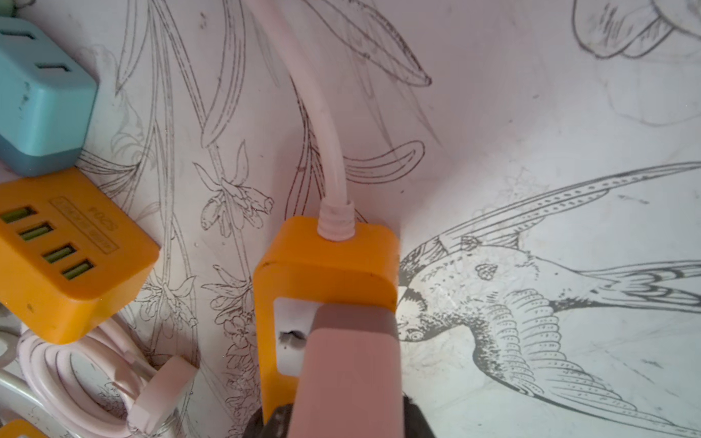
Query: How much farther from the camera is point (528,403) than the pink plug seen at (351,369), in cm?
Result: About 6.8 cm.
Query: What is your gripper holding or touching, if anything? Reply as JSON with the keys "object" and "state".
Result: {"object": "pale pink plug", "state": "held at or against an orange power strip"}
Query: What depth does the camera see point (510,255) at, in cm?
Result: About 13.1 cm from the camera.
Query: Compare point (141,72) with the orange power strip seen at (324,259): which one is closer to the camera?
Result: The orange power strip seen at (324,259) is closer to the camera.
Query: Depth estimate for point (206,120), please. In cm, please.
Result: Estimated at 14.4 cm.
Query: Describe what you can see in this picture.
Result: A pale pink plug is held over an orange power strip with a pink cord, with another orange block with USB ports, a blue block and a coiled pale cable to the left, all on a surface decorated with drawings of plants and a bird.
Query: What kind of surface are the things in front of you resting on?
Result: They are on a pale surface printed with line drawings of plants and a bird.
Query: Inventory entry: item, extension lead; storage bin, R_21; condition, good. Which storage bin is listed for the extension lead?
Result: The extension lead is listed in storage bin R_21.
